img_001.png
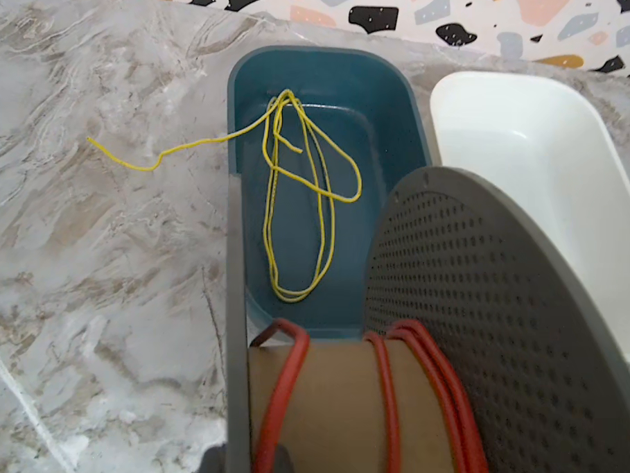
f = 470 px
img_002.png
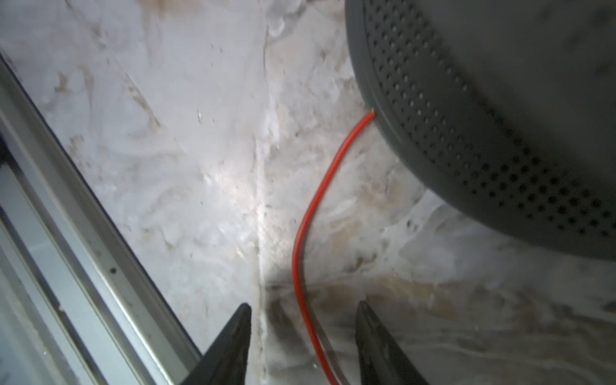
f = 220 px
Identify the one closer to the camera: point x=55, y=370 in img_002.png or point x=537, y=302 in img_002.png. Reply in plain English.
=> That's point x=537, y=302 in img_002.png.
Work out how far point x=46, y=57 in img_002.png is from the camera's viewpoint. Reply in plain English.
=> About 136 mm.
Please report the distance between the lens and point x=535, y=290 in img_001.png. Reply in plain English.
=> The depth is 106 mm.
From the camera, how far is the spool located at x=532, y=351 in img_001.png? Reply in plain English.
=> Close to 108 mm.
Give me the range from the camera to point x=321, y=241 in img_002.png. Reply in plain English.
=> Maybe 102 mm.
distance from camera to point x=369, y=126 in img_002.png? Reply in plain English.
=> Roughly 96 mm.
